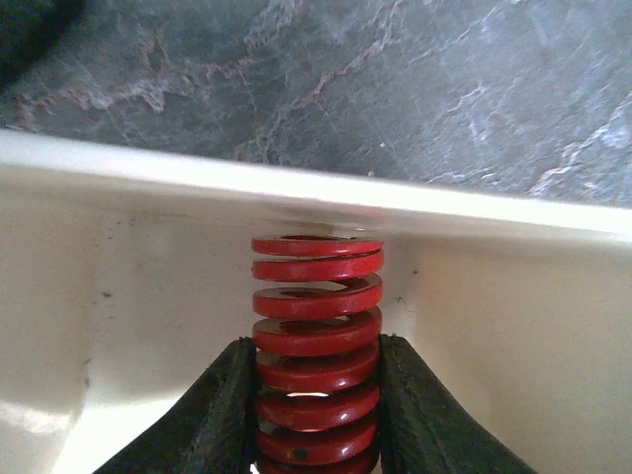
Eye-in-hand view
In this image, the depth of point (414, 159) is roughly 115 millimetres.
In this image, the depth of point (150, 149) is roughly 103 millimetres.
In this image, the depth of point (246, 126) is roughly 107 millimetres.
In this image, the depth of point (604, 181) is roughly 126 millimetres.
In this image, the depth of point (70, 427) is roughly 100 millimetres.
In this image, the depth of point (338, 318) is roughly 83 millimetres.
